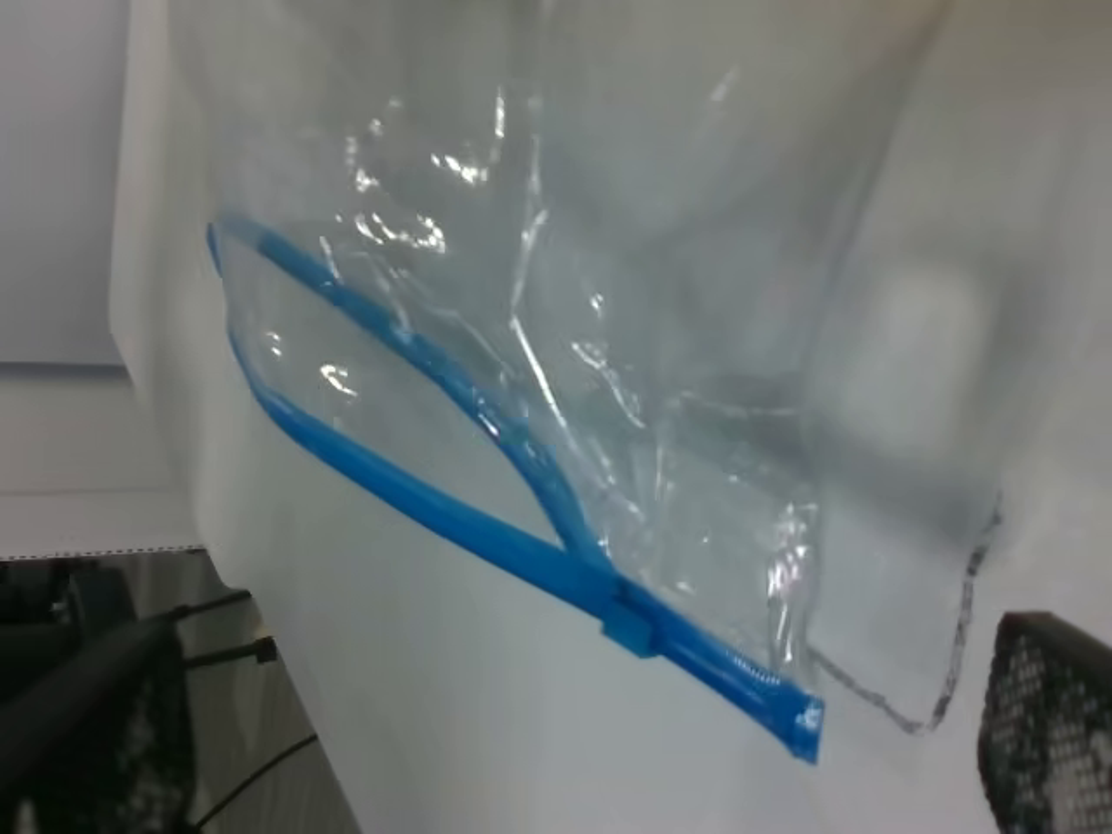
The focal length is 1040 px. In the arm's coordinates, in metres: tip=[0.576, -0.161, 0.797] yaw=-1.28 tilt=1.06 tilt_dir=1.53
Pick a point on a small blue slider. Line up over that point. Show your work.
Small blue slider: pixel (629, 624)
Going straight down, the gripper lands at: (1051, 591)
Offset right in the picture ≈ -0.055 m
Offset up in the picture ≈ -0.013 m
Picture right, in the arm's axes = (cos(yaw), sin(yaw)) = (cos(-1.28), sin(-1.28)) = (0.287, -0.958)
Picture up, in the arm's axes = (-sin(yaw), cos(yaw)) = (0.958, 0.287)
Move = offset right × picture right + offset up × picture up = -0.055 × (0.287, -0.958) + (-0.013) × (0.958, 0.287) = (-0.028, 0.049) m
New position = tip + move = (0.576, -0.161) + (-0.028, 0.049) = (0.548, -0.112) m
Length of the move = √((-0.028)² + 0.049²) = 0.056 m
Lined up before the move (within 0.02 m)? 0.056 ≥ 0.02, so no
